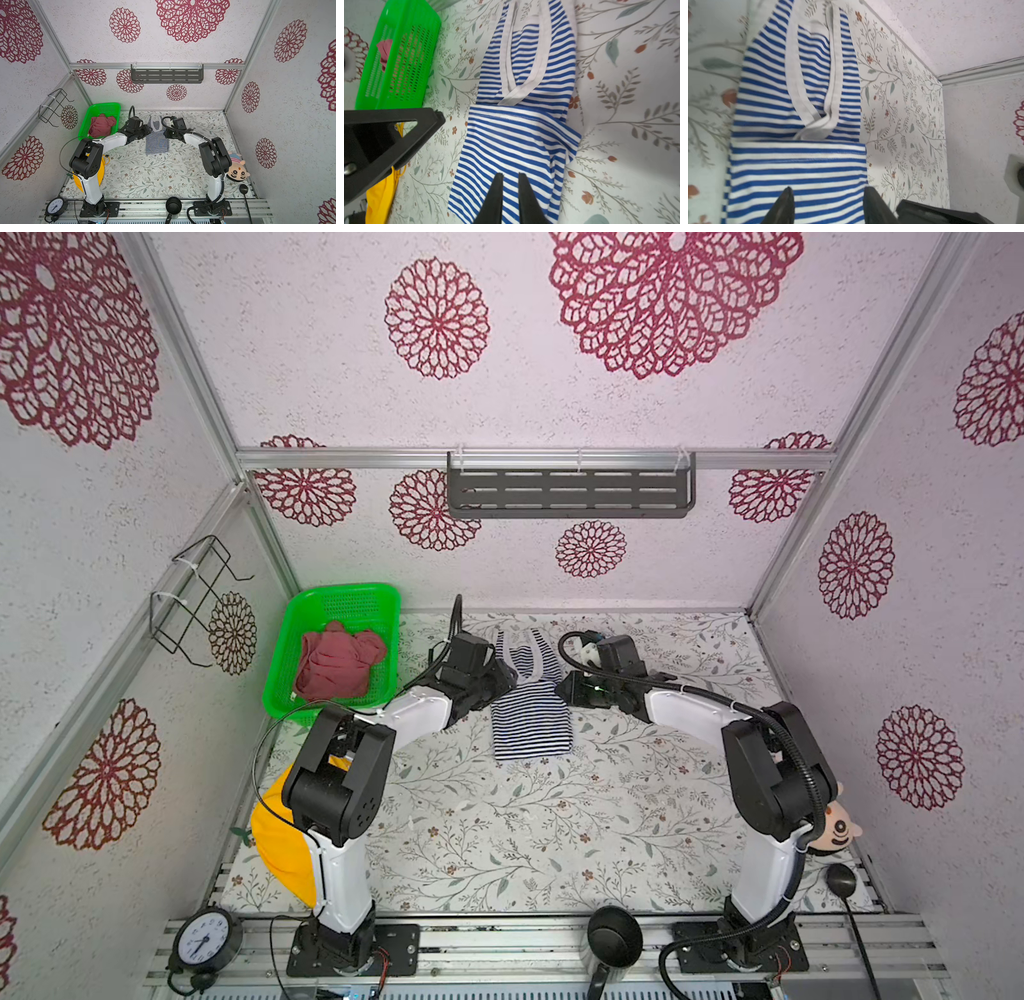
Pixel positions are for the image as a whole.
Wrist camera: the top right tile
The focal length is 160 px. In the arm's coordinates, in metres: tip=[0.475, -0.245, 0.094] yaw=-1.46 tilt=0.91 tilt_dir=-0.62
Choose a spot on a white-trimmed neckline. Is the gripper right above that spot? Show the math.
White-trimmed neckline: pixel (814, 122)
Going straight down, the gripper lands at: (774, 171)
Error right in the image ≈ 0.048 m
Error up in the image ≈ 0.048 m
Image right, in the arm's axes = (cos(yaw), sin(yaw)) = (cos(-1.46), sin(-1.46)) = (0.111, -0.994)
Image up, in the arm's axes = (-sin(yaw), cos(yaw)) = (0.994, 0.111)
Move = error right × image right + error up × image up = 0.048 × (0.111, -0.994) + 0.048 × (0.994, 0.111) = (0.053, -0.042) m
New position = tip + move = (0.475, -0.245) + (0.053, -0.042) = (0.528, -0.287) m
Length of the move = √(0.053² + (-0.042)²) = 0.068 m
Lined up (within 0.02 m)? 0.068 ≥ 0.02, so no
